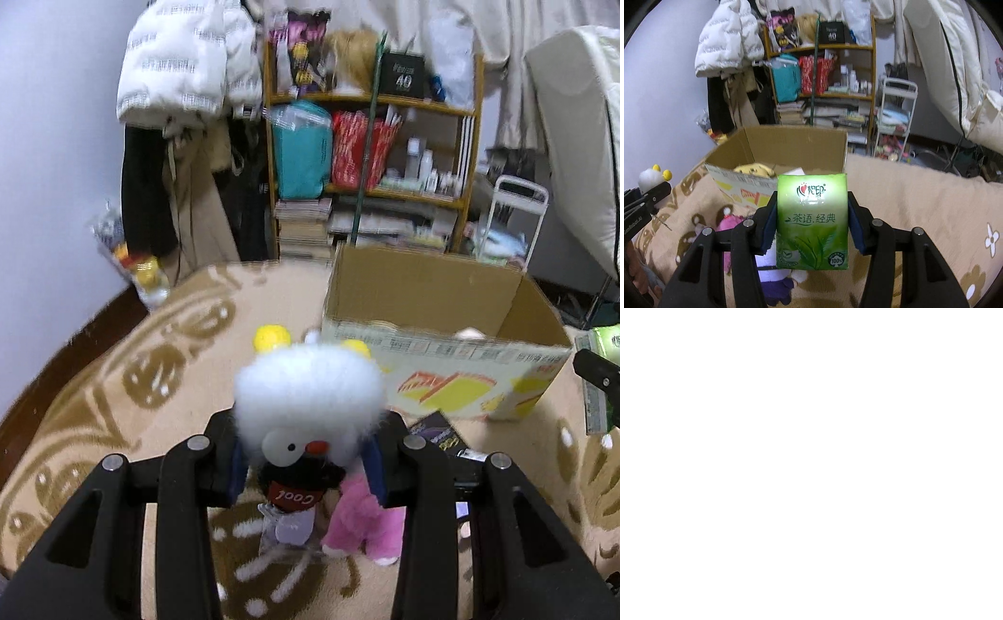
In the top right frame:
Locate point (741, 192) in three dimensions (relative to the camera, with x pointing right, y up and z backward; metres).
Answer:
(-0.125, -0.061, -0.229)

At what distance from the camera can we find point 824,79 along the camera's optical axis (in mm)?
828

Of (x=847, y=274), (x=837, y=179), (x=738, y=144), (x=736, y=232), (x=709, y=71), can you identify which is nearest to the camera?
(x=736, y=232)

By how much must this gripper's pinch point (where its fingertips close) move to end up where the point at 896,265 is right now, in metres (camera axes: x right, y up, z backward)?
(0.132, -0.137, -0.028)

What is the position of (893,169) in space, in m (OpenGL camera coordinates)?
(0.207, -0.031, -0.336)

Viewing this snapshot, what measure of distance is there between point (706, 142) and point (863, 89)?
4.323 feet

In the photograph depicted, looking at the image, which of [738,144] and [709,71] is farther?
[709,71]

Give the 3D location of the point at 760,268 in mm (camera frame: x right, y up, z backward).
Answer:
(-68, -144, -140)

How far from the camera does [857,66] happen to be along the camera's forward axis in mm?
902

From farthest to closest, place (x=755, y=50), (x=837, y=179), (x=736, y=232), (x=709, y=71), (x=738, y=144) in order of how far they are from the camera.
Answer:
(x=755, y=50), (x=709, y=71), (x=738, y=144), (x=837, y=179), (x=736, y=232)

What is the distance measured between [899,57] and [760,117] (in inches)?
44.90

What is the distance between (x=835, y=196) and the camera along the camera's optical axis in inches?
3.80

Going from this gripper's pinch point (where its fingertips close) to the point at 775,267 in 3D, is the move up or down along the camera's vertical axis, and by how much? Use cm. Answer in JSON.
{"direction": "down", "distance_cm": 10.8}

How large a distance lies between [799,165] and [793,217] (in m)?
0.26

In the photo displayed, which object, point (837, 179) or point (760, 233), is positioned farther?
point (837, 179)

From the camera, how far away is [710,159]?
9.07 inches

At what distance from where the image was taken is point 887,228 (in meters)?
0.07

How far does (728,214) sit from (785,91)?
836mm

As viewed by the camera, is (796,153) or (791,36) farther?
(791,36)

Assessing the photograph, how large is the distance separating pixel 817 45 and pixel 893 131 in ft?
2.17

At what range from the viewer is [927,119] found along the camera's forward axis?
937mm

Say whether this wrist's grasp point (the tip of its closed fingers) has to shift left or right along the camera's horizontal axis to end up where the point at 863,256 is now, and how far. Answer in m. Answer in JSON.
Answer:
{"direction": "right", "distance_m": 0.080}

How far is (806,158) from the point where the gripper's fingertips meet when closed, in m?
0.20

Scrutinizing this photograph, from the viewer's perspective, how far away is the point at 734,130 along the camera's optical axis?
3.325 ft

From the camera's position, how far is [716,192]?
0.30m

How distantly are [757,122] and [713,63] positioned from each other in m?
0.58

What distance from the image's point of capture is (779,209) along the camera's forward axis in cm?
9.4
